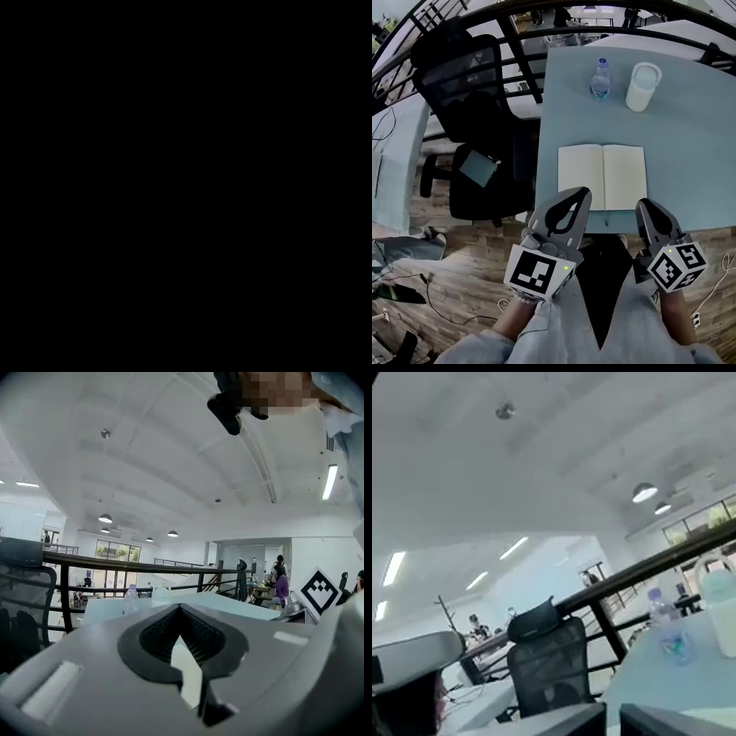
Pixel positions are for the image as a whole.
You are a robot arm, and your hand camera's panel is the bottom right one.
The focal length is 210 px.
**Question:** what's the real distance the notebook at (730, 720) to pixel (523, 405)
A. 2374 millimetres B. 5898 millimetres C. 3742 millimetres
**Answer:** C.

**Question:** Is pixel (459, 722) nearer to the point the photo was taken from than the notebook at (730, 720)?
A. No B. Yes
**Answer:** A.

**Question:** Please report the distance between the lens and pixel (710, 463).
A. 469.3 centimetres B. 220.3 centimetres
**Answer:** A.

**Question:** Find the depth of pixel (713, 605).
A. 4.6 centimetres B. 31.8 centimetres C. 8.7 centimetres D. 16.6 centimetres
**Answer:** B.

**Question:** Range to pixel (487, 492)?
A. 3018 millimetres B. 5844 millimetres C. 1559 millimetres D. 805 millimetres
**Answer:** A.

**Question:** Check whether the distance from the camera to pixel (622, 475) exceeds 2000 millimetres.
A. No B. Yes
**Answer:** B.

